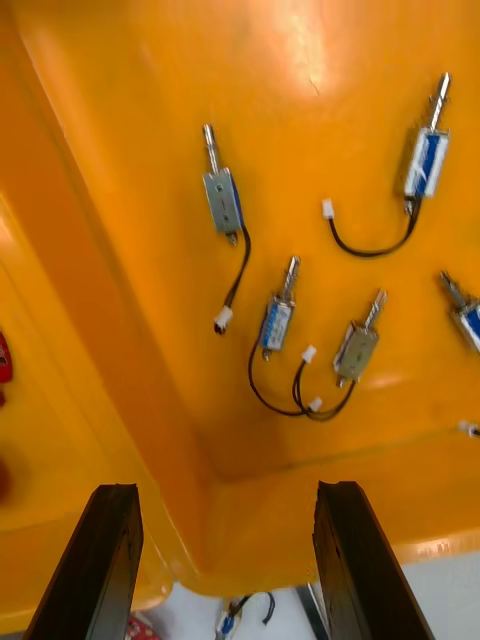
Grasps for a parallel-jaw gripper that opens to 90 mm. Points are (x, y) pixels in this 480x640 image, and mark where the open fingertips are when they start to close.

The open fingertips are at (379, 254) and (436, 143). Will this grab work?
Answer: No

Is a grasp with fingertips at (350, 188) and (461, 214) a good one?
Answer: Yes

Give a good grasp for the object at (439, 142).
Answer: [[379, 168], [454, 176]]

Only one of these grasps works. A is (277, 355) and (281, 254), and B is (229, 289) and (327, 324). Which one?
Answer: B

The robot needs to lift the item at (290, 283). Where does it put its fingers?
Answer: [[250, 292], [311, 308]]

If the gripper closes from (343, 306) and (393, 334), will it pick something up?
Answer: Yes

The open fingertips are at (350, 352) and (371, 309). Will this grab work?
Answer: No

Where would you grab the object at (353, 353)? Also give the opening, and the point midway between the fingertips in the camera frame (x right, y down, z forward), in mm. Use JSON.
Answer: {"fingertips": [[334, 317], [388, 344]], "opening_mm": 37, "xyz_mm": [75, 12, 223]}

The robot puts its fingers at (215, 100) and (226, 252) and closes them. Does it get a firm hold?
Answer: Yes

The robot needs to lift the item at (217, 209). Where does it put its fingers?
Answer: [[186, 193], [257, 176]]

